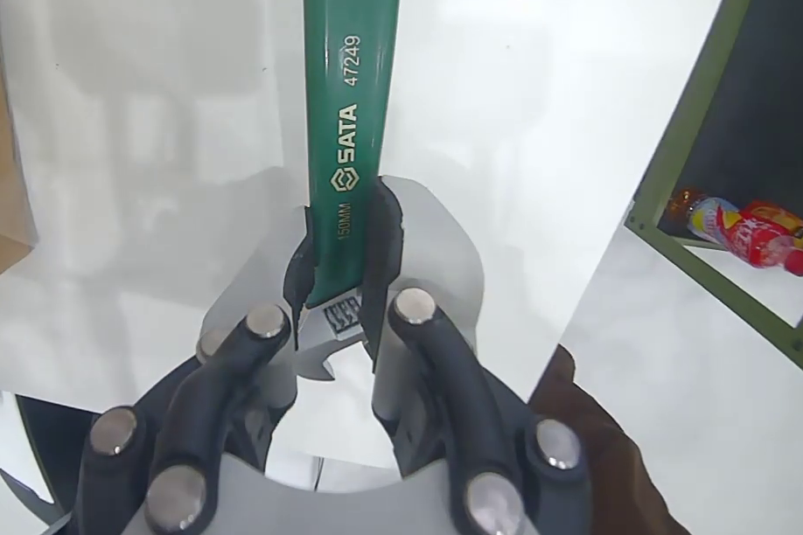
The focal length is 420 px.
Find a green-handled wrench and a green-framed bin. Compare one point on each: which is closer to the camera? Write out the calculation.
Green-handled wrench: pixel (353, 30), depth ≈ 9.9 cm
Green-framed bin: pixel (764, 76), depth ≈ 55.2 cm
Compare the depths: 9.9 < 55.2
Closer: green-handled wrench
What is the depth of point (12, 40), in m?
0.148
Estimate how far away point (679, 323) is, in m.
0.893
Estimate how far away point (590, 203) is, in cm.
15.5
